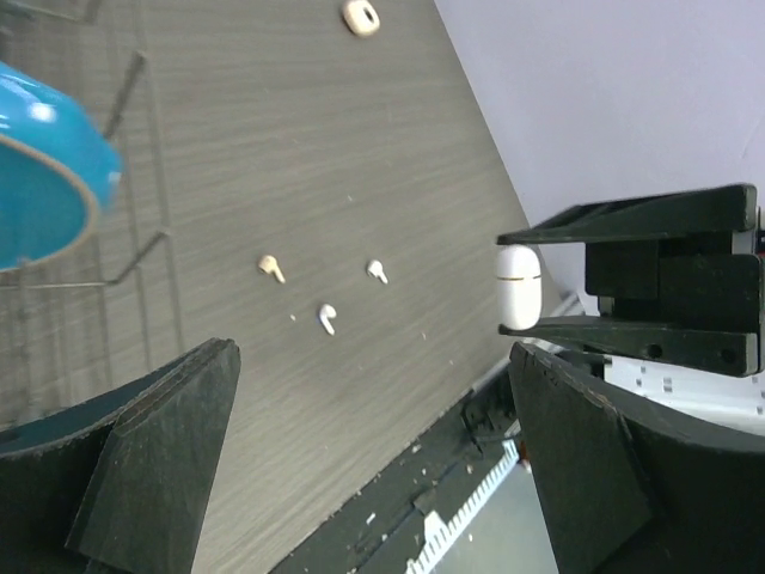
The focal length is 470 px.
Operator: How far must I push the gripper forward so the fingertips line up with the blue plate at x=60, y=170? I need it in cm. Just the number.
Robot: 9.2
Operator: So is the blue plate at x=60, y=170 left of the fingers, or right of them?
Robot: left
